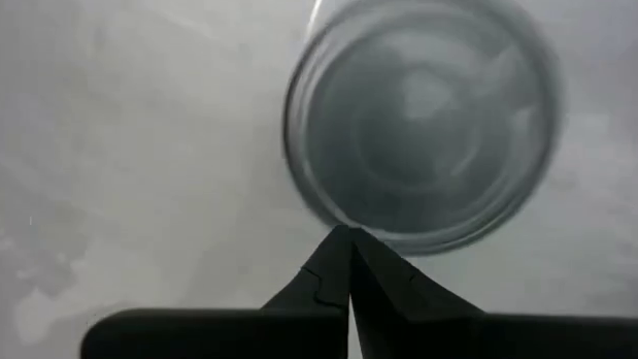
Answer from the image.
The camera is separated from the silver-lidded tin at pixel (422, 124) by 0.123 m.
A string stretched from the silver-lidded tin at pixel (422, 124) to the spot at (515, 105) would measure 0.034 m.
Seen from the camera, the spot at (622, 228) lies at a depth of 0.142 m.
